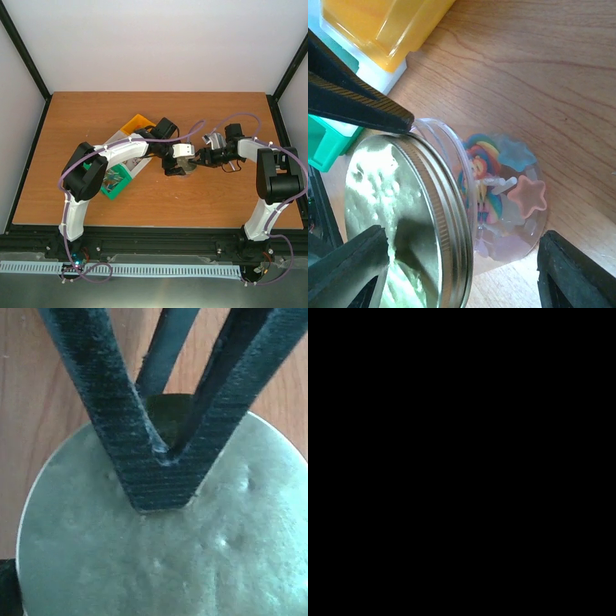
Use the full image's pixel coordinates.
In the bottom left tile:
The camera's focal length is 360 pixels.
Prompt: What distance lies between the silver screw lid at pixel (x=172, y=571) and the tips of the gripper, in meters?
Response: 0.014 m

